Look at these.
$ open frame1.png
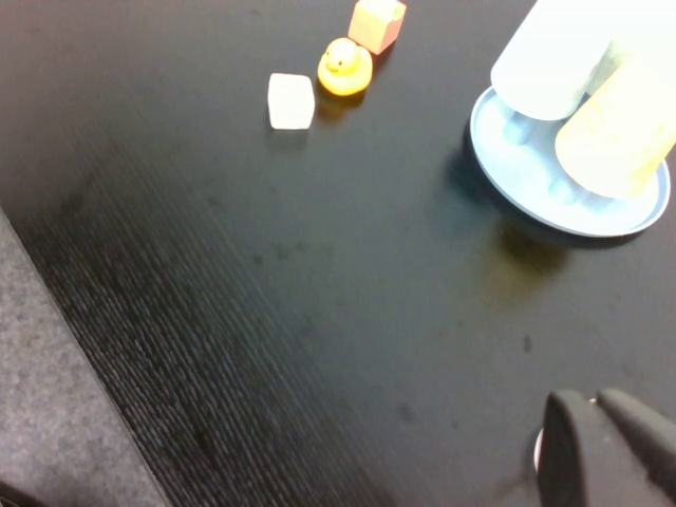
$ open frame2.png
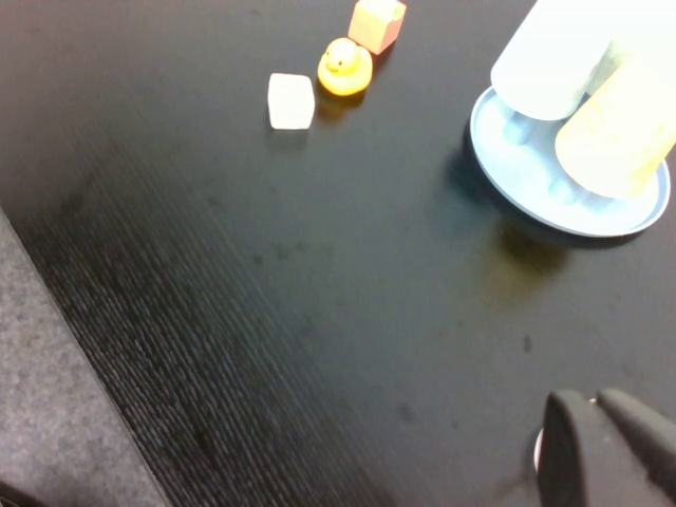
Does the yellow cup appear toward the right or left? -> right
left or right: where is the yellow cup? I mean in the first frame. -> right
